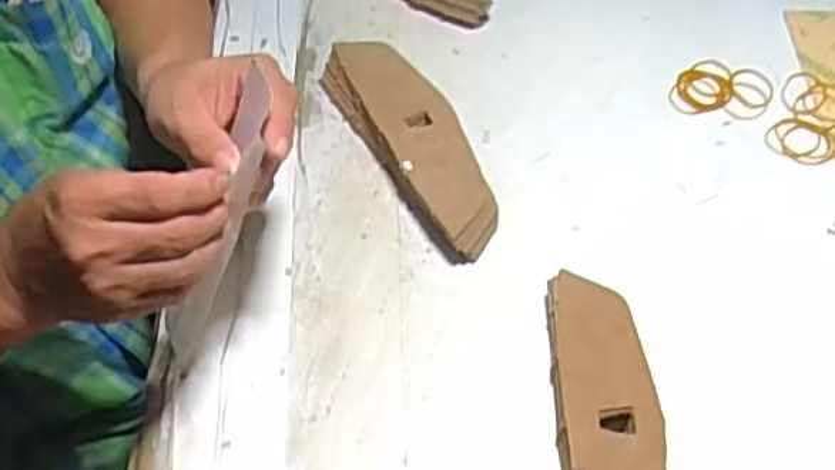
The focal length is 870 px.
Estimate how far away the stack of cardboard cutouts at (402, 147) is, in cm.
67.0
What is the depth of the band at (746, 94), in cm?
72.0
